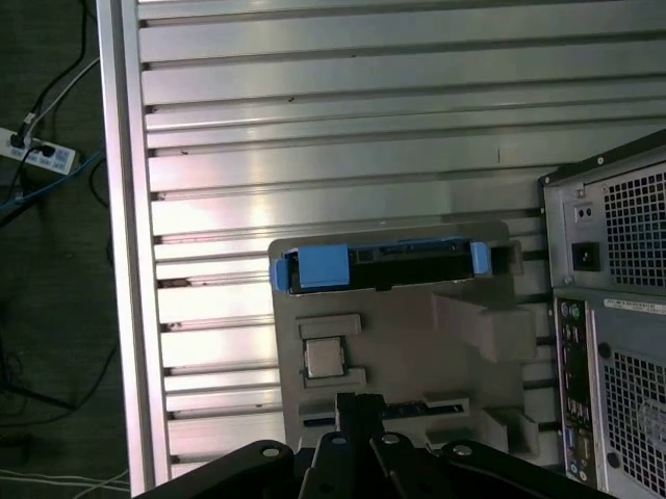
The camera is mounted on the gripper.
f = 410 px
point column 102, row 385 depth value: 1.189m
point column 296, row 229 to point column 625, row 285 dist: 0.263m
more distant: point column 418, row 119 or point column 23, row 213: Point column 23, row 213
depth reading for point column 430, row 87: 0.383m
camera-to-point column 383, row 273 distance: 0.221m
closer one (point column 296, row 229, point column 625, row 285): Point column 625, row 285
